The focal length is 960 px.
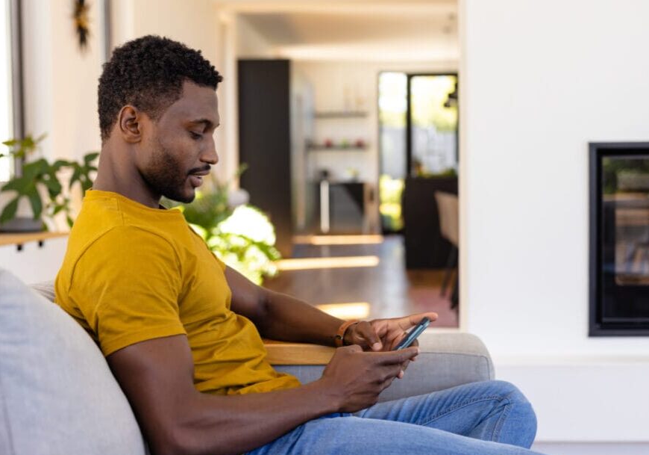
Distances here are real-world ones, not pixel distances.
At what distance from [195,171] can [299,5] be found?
7719 mm

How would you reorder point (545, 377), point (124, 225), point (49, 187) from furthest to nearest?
point (49, 187) → point (545, 377) → point (124, 225)

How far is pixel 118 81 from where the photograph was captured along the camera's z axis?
1520mm

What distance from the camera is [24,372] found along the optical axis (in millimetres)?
1195

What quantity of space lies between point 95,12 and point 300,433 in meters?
4.89

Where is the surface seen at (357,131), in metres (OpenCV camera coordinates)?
(0.51, -1.48, 14.82)

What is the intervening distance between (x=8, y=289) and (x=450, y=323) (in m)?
4.76

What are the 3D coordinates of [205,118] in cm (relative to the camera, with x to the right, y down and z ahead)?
(-19, -17, 152)

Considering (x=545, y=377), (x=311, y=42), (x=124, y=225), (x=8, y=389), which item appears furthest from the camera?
(x=311, y=42)

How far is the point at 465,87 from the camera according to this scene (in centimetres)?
318

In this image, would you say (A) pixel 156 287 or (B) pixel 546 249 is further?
(B) pixel 546 249

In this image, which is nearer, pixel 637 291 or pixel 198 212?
pixel 637 291

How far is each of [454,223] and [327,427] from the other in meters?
5.38

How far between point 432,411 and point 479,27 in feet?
5.53

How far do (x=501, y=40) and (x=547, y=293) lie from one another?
0.85 meters

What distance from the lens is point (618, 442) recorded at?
121 inches

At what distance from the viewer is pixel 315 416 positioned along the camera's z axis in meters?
1.44

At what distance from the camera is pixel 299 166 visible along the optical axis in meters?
11.6

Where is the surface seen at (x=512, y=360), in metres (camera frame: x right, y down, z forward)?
(0.61, 0.43, 3.13)

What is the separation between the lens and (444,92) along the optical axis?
14.0 metres

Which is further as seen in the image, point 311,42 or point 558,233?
point 311,42

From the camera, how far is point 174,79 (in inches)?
59.1

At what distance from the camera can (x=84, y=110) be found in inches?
221
